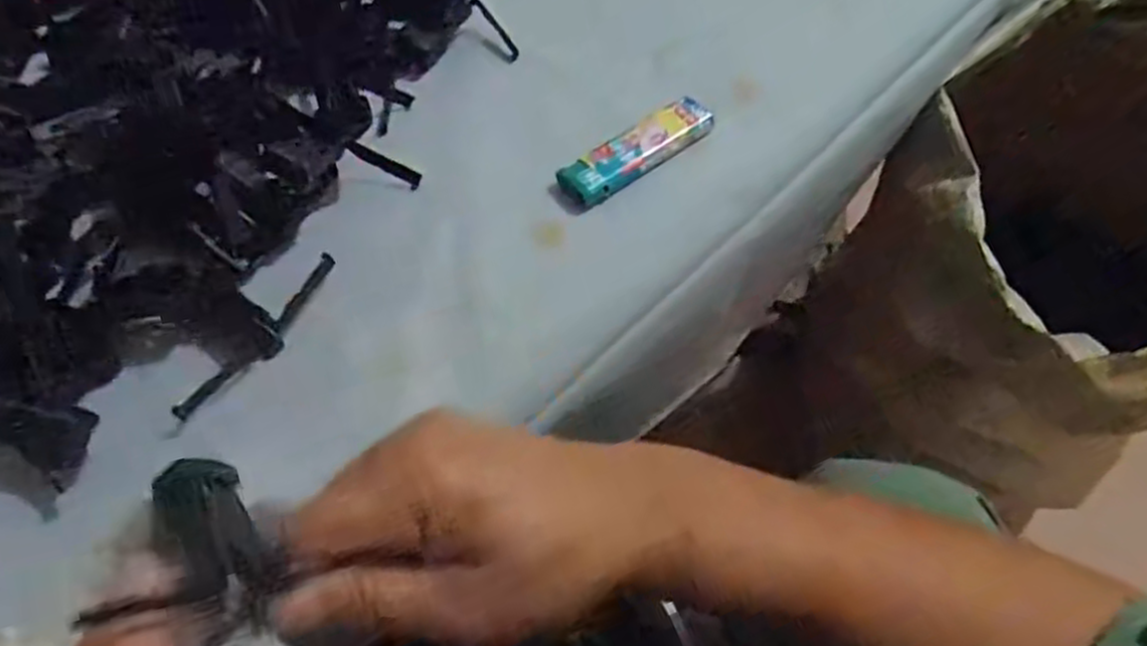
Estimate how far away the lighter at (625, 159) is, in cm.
35.2
